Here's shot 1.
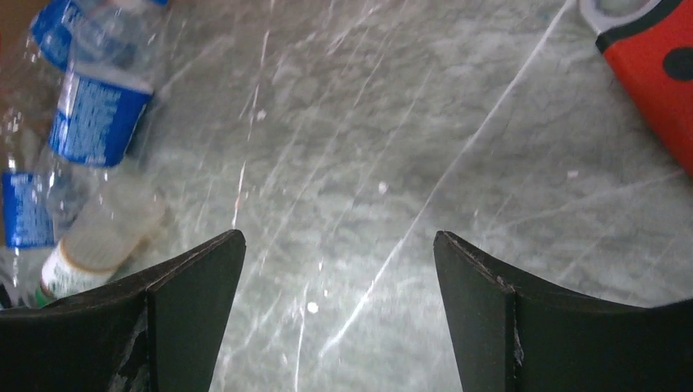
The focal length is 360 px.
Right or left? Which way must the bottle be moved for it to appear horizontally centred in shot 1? Right.
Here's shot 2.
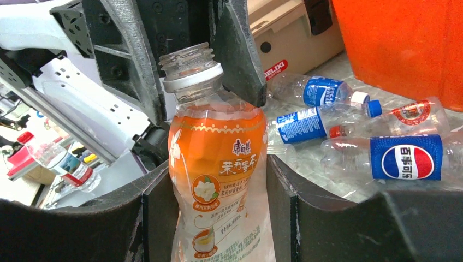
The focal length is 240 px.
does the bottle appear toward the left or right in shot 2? Left.
